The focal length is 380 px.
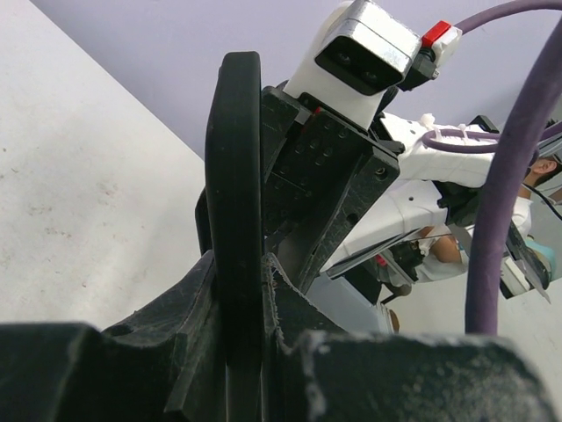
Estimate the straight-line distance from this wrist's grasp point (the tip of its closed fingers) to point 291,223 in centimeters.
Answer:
11.3

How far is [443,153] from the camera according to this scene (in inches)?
16.22

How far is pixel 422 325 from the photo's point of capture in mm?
2812

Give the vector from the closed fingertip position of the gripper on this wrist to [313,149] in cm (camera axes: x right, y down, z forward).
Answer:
(3.4, -5.6, 8.6)

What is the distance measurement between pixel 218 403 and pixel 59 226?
40.5 cm

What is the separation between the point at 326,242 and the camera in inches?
8.97

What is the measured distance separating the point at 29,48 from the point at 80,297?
1.321ft

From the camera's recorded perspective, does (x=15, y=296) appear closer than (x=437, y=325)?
Yes

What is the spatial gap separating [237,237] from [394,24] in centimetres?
16.1

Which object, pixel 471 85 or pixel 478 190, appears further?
pixel 471 85

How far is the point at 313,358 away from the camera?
33mm

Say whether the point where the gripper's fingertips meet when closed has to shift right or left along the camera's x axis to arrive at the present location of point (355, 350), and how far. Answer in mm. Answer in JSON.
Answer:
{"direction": "right", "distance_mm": 21}

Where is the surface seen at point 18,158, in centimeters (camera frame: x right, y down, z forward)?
(-31.1, -6.2, 42.8)

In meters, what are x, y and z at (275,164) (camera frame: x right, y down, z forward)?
(-0.004, -0.029, 0.240)

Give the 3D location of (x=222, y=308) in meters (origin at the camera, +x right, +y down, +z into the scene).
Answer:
(-0.015, 0.025, 0.098)

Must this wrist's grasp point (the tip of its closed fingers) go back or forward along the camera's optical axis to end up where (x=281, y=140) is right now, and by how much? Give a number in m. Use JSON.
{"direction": "forward", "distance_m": 0.071}

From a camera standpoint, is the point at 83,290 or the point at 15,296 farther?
the point at 83,290

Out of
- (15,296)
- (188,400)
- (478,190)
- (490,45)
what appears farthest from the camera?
(490,45)

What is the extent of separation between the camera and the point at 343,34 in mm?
191

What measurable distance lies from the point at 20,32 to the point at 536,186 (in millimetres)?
959

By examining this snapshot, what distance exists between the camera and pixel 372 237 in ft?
1.761

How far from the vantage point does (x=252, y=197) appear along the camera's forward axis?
8.9cm

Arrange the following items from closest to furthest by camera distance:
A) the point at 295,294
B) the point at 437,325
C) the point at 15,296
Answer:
the point at 295,294 < the point at 15,296 < the point at 437,325

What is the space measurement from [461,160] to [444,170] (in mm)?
20

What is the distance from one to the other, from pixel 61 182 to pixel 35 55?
0.237 m

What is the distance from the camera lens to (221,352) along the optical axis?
104 mm

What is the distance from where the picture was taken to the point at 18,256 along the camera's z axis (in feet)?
1.202
